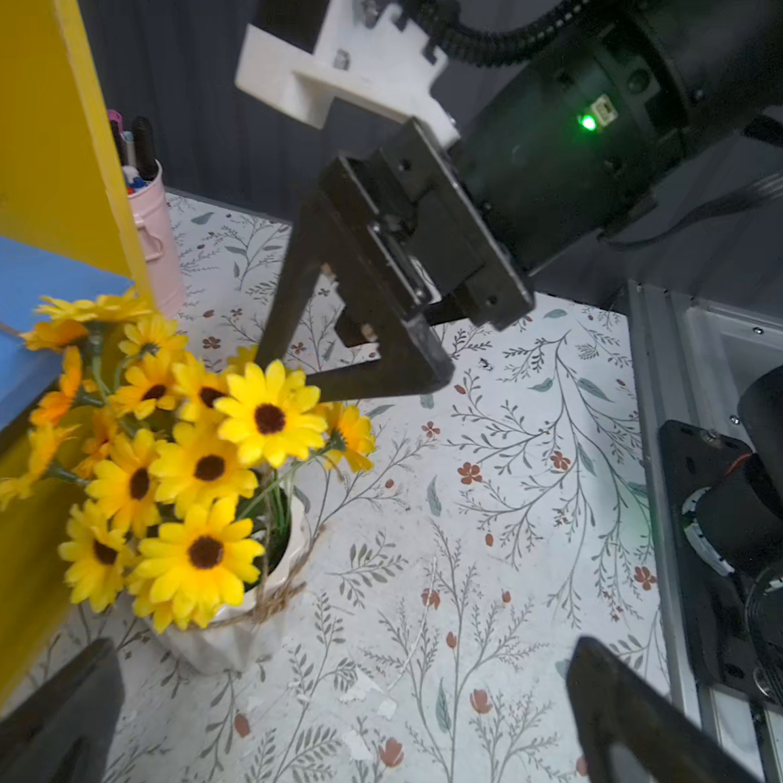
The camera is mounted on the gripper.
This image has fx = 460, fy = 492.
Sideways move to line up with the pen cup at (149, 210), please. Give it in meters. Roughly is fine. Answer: left by 0.15
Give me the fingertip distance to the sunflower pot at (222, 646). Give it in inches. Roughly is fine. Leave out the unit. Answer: 6
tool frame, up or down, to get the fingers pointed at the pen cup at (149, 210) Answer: up
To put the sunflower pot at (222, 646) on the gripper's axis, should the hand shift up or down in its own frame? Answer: down
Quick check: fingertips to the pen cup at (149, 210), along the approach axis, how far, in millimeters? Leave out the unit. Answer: 318
